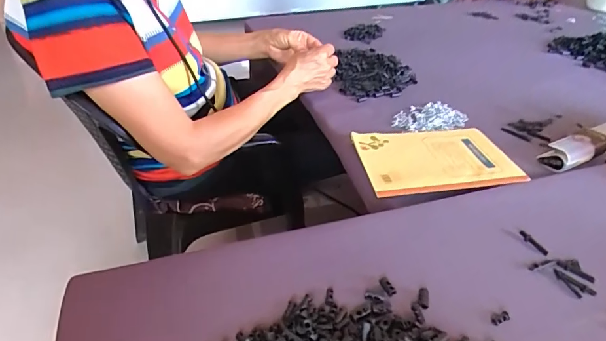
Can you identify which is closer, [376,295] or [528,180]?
[376,295]

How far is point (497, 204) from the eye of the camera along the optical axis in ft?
1.61

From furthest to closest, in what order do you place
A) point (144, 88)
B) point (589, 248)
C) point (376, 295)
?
1. point (144, 88)
2. point (589, 248)
3. point (376, 295)

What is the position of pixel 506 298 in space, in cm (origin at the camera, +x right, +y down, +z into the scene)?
(19.5, 12.2, 38.4)

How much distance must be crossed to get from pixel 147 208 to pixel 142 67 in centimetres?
36.3

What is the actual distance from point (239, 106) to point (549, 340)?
48.7 cm

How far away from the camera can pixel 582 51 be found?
992 millimetres

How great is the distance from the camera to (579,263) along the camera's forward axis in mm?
422

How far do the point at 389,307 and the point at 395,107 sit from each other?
17.48 inches

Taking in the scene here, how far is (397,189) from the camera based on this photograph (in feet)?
1.72

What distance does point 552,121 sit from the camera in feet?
2.32

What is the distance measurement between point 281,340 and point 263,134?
420 mm

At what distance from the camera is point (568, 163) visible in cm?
57.3

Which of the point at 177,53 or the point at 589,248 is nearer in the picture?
the point at 589,248

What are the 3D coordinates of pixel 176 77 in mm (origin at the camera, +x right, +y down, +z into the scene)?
(-202, -149, 639)

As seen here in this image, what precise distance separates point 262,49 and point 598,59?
0.81 m

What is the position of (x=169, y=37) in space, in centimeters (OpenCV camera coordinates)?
(-20.8, -20.6, 62.3)

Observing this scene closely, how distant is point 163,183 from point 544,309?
0.63 meters

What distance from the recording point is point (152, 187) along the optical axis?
2.513ft

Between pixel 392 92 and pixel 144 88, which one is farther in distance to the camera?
pixel 392 92

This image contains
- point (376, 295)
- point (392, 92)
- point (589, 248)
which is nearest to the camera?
point (376, 295)

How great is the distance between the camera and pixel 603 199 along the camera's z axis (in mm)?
511

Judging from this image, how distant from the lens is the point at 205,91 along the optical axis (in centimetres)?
71.6
